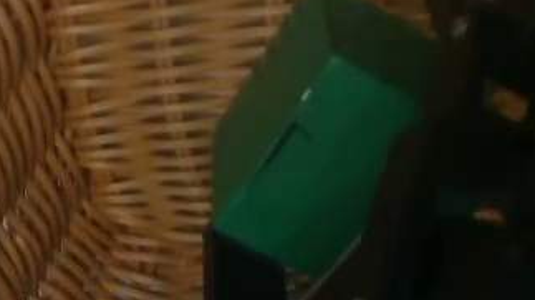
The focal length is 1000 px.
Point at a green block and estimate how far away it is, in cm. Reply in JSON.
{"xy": [313, 151], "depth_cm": 21.8}
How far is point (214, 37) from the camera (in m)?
0.263
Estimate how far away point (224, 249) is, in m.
0.235
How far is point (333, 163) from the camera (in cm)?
21.9
